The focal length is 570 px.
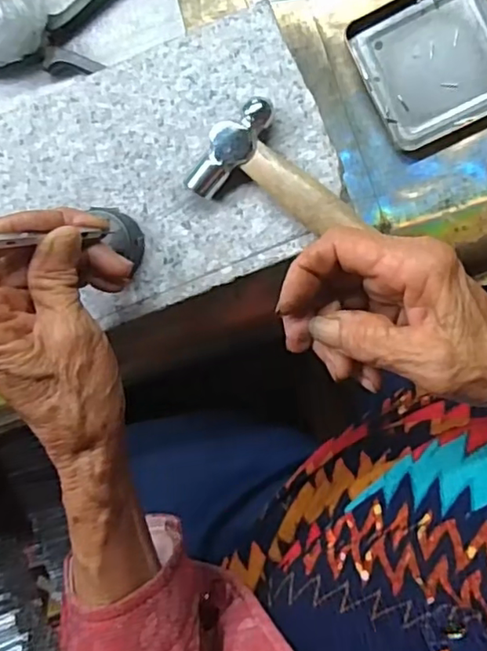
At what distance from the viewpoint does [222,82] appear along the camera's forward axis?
0.310m

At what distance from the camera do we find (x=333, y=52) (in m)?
0.366

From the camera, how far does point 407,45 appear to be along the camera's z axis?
35.8 centimetres

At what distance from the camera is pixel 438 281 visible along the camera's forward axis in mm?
224

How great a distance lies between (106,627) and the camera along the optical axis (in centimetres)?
30.6

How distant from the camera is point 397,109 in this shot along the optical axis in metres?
0.364

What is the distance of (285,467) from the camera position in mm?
499

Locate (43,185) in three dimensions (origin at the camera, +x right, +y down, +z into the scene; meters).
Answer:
(-0.114, -0.082, 0.338)

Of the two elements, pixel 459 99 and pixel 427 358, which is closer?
pixel 427 358

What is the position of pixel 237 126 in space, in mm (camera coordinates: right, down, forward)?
(-3, -105, 292)

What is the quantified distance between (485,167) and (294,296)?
7.86 inches

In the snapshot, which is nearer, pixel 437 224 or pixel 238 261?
pixel 238 261

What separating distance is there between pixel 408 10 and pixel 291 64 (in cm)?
12.0

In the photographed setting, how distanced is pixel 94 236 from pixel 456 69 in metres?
0.258

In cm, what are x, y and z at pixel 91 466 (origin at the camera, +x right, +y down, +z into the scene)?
(-6.7, 6.1, 27.8)

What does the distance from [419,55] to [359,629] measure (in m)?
0.336

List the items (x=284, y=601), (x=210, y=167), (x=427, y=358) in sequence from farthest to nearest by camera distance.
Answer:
(x=284, y=601), (x=210, y=167), (x=427, y=358)

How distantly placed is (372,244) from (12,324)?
155mm

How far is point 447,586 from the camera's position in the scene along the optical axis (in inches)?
10.67

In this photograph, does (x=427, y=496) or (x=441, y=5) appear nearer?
(x=427, y=496)

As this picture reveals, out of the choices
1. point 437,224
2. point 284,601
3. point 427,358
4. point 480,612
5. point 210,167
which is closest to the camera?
point 427,358

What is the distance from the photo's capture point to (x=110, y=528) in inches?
11.59

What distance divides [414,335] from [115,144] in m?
0.203
